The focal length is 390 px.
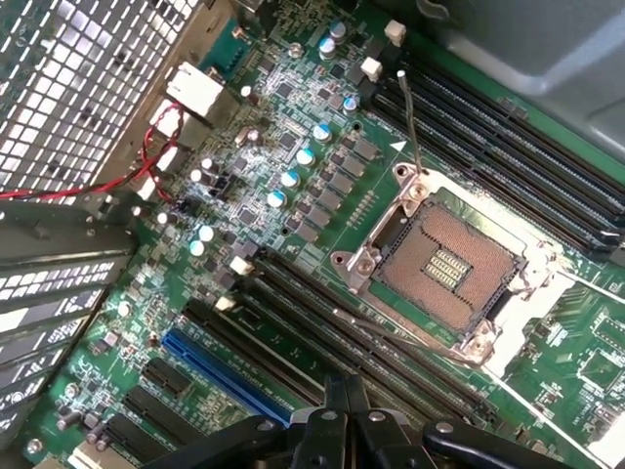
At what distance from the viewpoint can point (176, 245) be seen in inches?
8.41

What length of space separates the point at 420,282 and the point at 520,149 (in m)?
0.08

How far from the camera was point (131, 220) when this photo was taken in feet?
0.71

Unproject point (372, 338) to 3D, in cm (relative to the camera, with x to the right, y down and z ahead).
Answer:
(3.2, 5.3, 20.3)

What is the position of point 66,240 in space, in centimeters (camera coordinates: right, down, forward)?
(-11.1, 0.1, 17.2)

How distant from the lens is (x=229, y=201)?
21.0 centimetres

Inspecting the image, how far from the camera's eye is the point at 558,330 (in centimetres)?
19.3

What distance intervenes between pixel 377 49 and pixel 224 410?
0.21m

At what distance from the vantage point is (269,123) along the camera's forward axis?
20.5 centimetres

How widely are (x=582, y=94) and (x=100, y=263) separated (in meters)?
0.24

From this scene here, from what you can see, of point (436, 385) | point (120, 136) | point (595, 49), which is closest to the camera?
point (595, 49)

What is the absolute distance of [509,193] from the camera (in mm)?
191

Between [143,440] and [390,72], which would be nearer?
[390,72]

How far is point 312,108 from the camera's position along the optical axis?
203 mm

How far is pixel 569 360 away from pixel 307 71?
7.92 inches

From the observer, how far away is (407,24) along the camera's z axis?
195 mm

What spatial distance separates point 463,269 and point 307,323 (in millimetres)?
86

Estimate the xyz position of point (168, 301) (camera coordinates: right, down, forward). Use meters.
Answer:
(-0.080, 0.035, 0.215)

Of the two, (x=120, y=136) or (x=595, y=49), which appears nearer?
(x=595, y=49)

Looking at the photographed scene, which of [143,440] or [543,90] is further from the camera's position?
[143,440]

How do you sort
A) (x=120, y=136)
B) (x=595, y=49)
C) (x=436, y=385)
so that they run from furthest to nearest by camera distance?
(x=436, y=385), (x=120, y=136), (x=595, y=49)

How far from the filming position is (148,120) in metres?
0.18

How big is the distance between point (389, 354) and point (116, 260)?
0.501ft
